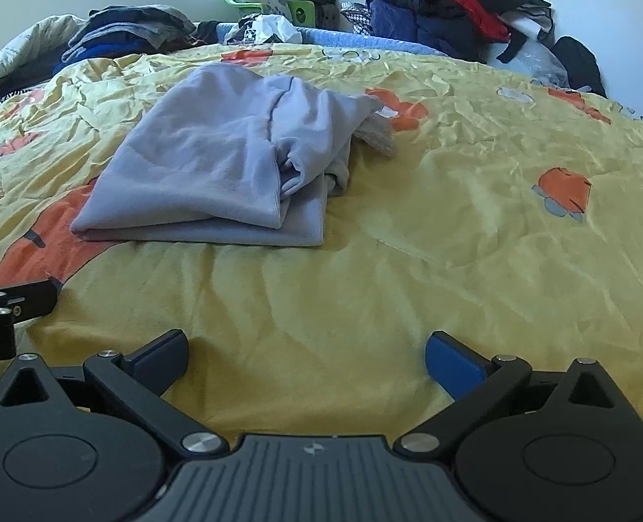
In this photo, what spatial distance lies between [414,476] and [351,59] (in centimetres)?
64.5

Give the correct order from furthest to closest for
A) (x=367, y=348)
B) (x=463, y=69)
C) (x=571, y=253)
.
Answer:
(x=463, y=69)
(x=571, y=253)
(x=367, y=348)

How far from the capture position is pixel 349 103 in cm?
24.8

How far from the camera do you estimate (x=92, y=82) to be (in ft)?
1.436

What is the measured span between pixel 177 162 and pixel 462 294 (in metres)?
0.185

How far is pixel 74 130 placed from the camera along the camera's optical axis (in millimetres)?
326

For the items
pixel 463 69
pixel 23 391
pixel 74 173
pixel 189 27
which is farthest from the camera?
pixel 189 27

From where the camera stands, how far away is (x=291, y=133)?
0.217 metres

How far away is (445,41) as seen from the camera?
4.015 ft

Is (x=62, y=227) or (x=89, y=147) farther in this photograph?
(x=89, y=147)

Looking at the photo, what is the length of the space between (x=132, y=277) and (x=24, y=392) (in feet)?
0.378

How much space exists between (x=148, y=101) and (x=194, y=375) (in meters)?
0.363

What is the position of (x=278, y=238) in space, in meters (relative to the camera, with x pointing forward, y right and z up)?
(0.188, -0.022, 0.011)

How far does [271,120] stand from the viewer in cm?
26.5

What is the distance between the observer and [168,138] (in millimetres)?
234

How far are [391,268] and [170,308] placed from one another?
0.108m

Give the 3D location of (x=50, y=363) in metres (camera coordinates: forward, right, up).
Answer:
(0.128, -0.120, -0.047)

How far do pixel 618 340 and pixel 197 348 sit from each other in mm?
204

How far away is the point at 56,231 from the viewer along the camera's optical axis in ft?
0.650

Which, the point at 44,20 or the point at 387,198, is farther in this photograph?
the point at 44,20

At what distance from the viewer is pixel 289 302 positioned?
0.165 meters

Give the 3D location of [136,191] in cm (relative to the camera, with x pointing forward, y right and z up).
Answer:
(19.0, -10.5, 3.9)

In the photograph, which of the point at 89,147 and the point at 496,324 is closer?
the point at 496,324
